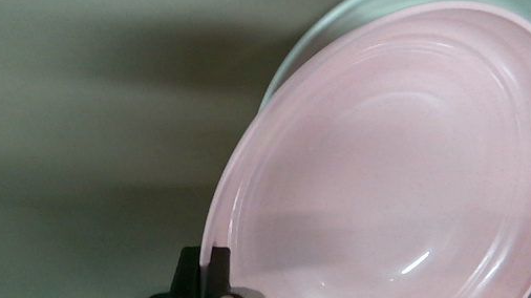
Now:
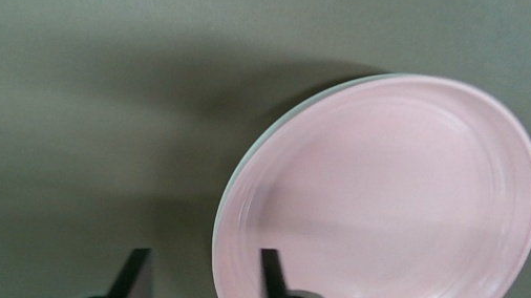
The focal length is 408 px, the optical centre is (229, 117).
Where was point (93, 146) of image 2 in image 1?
[111, 81]
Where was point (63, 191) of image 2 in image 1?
[85, 134]
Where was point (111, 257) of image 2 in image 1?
[142, 201]
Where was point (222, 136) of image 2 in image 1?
[248, 59]
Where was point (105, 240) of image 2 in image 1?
[134, 184]
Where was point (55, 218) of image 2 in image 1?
[79, 164]
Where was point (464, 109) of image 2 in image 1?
[515, 3]
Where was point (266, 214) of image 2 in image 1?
[302, 140]
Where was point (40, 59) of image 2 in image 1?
out of view
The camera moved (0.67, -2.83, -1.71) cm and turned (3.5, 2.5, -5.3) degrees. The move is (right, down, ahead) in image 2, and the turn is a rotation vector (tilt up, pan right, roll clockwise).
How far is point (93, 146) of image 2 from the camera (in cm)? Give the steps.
In image 1: (111, 81)
Lens distortion: small
Without the rotation = (111, 81) rotated by (-3.5, -2.5, 5.3) degrees = (95, 94)
Disparity in y = 94 - 146 = -52 px
Pixels from centre = 94 - 117 = -23 px
Depth = (focal length × move down - pixels from centre × move ahead) / disparity = (408 × (-2.83) - (-23) × (-1.71)) / (-52) = (-1154.64 - 39.33) / (-52) = -1193.97 / (-52) = 23.0 cm
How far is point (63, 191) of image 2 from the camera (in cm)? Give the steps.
In image 1: (85, 134)
Lens distortion: small
Without the rotation = (85, 134) rotated by (-3.5, -2.5, 5.3) degrees = (62, 145)
Disparity in y = 145 - 191 = -46 px
Pixels from centre = 145 - 117 = 28 px
Depth = (focal length × move down - pixels from centre × move ahead) / disparity = (408 × (-2.83) - 28 × (-1.71)) / (-46) = (-1154.64 - (-47.88)) / (-46) = -1106.76 / (-46) = 24.1 cm
